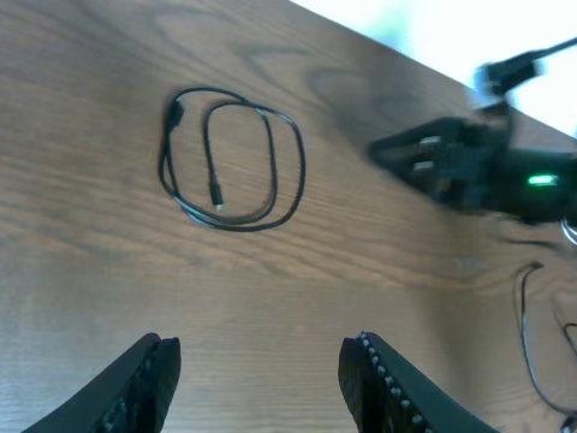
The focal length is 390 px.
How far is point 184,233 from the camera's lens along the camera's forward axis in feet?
1.214

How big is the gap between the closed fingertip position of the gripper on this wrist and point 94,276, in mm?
276

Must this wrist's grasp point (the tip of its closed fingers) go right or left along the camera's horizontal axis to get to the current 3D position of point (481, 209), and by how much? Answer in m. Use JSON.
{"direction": "right", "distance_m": 0.168}

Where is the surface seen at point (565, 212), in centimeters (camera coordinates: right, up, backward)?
(20.5, 0.3, -30.2)

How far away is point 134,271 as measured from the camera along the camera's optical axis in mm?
339

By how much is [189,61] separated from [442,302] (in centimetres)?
44.4

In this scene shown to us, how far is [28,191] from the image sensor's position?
1.002 feet

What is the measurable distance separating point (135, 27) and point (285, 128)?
190 millimetres

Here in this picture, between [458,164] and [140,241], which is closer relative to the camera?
[458,164]

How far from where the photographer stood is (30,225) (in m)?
0.302

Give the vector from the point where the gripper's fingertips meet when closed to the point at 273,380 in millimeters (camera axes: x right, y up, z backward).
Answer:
(-8, -131, -295)

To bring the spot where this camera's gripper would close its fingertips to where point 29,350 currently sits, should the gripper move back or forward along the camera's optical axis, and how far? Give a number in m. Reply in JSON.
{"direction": "forward", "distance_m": 0.191}

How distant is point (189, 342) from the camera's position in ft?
1.159

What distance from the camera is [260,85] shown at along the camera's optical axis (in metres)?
0.451

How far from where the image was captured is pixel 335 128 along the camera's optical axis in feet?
1.645

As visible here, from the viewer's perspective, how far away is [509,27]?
0.553 metres

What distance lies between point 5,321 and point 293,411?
0.275 m

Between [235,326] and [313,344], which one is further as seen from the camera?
[313,344]

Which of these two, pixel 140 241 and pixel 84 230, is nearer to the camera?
pixel 84 230

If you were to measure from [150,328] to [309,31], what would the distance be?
408 millimetres

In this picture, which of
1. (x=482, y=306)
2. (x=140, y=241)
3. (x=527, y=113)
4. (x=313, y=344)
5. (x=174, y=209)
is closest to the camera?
(x=140, y=241)

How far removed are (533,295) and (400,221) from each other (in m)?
0.311

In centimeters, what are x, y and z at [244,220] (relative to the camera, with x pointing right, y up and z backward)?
(-4.7, -0.4, -40.7)

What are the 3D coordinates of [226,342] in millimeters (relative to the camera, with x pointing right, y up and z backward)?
(-60, -121, -372)

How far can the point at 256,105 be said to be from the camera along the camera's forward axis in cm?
44.3

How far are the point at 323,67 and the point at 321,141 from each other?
0.342ft

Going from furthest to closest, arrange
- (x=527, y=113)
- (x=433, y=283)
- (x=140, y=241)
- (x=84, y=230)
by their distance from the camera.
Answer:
1. (x=527, y=113)
2. (x=433, y=283)
3. (x=140, y=241)
4. (x=84, y=230)
